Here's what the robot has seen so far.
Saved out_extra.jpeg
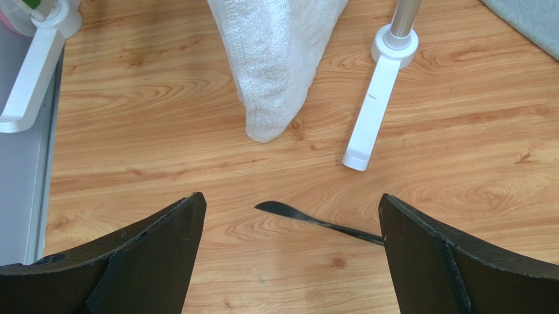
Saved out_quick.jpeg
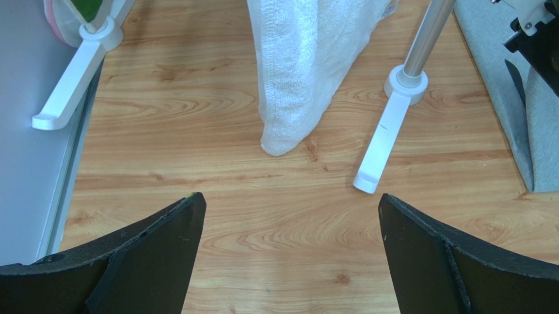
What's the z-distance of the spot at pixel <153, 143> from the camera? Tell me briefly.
Maybe 17.9 inches.

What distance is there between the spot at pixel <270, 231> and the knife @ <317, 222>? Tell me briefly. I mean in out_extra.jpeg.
Looks like 2.2 inches.

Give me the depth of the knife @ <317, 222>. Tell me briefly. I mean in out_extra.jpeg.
Looks like 14.5 inches.

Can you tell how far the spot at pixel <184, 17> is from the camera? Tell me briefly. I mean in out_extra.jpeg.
I'd estimate 18.9 inches.

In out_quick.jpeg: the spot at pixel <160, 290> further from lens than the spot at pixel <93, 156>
Nope.

